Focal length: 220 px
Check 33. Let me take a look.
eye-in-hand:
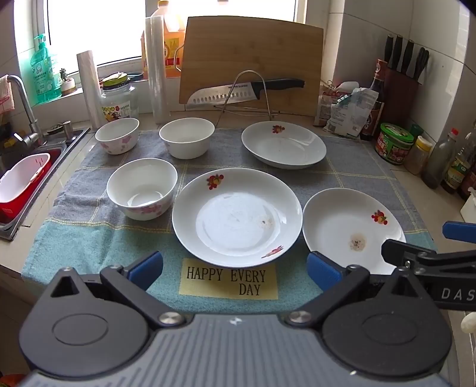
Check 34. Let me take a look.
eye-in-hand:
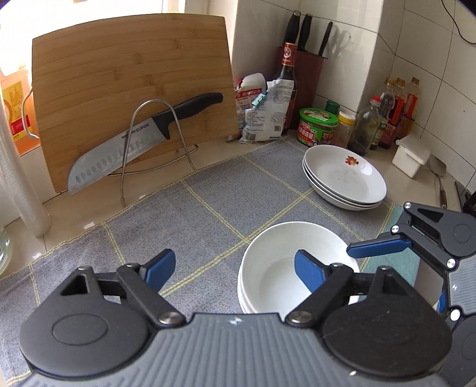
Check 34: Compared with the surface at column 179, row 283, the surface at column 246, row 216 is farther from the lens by 0.09 meters.
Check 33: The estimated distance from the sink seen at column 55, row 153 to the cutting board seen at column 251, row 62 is 0.59 meters.
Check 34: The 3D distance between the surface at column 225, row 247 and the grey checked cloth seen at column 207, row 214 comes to 0.06 meters.
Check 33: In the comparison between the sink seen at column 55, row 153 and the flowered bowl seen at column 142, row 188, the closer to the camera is the flowered bowl.
